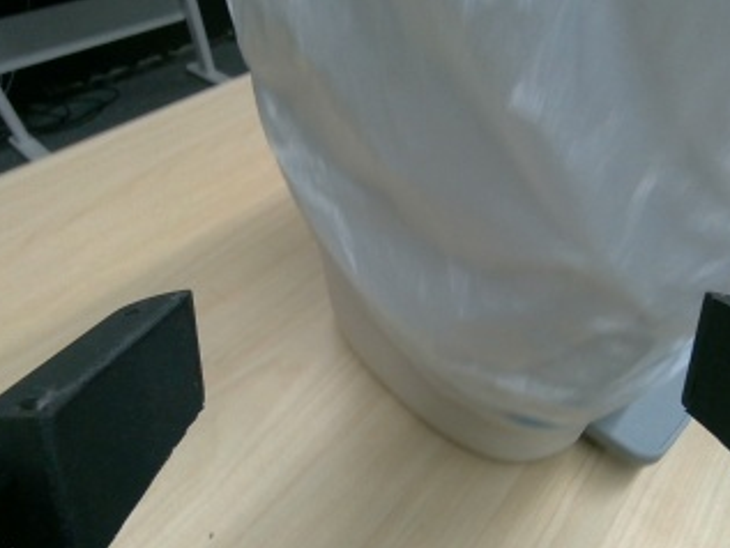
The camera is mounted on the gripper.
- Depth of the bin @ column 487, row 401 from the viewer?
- 16.6cm from the camera.
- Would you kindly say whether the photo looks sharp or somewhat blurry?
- Somewhat blurry
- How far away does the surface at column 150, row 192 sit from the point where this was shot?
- Somewhere near 44.1cm.
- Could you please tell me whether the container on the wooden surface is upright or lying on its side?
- It is upright
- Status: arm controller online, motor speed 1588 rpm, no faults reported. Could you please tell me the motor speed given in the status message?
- 1588 rpm
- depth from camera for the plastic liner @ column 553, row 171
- Maybe 9.7cm.
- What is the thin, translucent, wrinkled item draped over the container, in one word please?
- Bag
